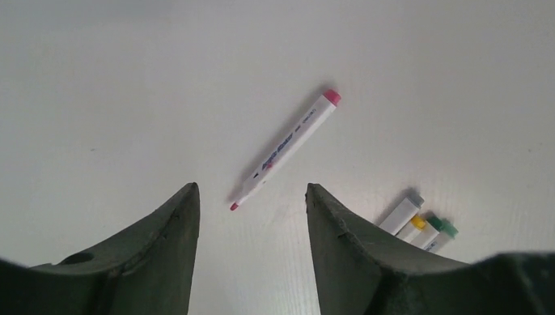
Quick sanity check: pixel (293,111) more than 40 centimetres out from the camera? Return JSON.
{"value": false}
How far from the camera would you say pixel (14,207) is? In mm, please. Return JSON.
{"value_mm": 250}
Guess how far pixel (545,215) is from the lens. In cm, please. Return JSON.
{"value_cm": 28.9}
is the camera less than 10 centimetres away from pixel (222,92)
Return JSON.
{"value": false}
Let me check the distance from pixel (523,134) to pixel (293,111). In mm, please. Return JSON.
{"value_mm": 170}
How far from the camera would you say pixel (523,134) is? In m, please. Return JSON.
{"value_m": 0.262}
